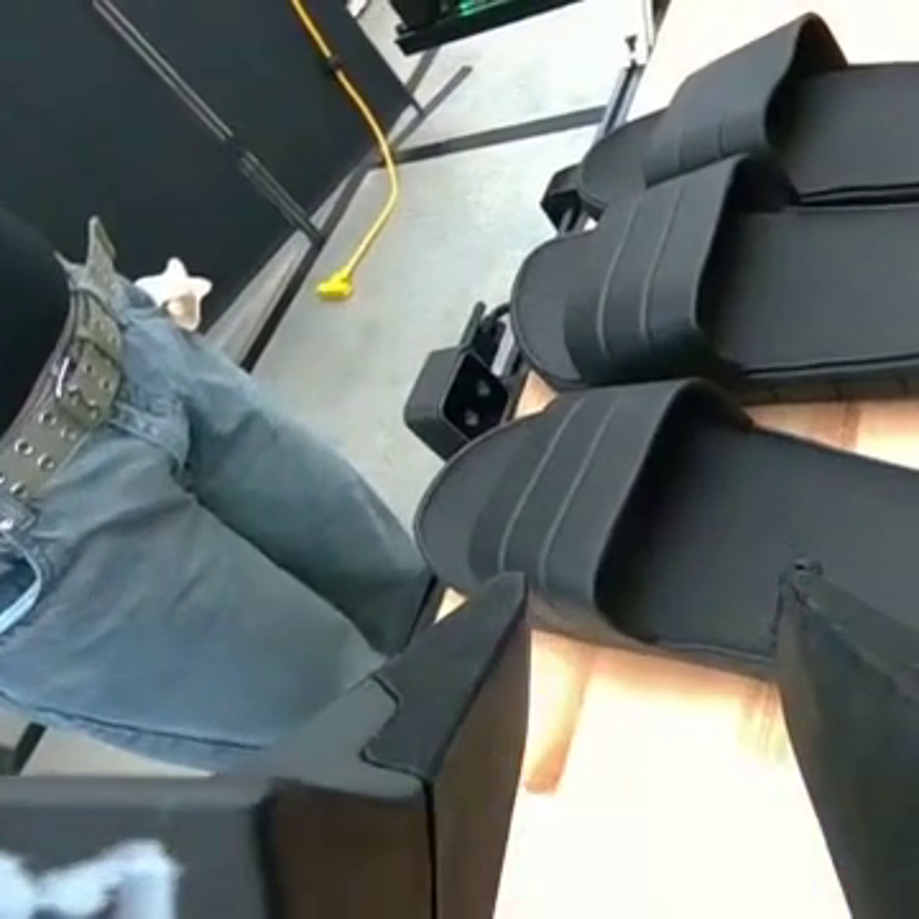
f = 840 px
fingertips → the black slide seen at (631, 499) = 20.4 cm
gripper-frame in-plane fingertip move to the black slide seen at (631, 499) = 1.2 cm to the right; 6.6 cm down
